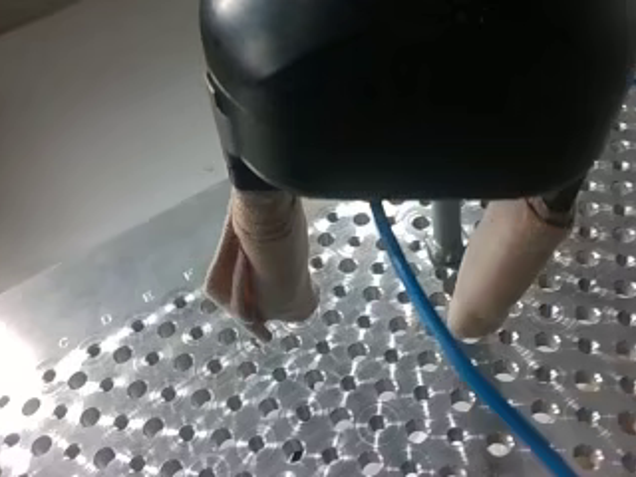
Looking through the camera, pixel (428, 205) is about 28 cm away.
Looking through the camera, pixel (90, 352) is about 26 cm away.
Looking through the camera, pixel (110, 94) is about 169 cm away.
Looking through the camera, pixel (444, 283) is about 25 cm away.
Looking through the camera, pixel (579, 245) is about 25 cm away.
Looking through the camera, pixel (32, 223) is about 139 cm away.
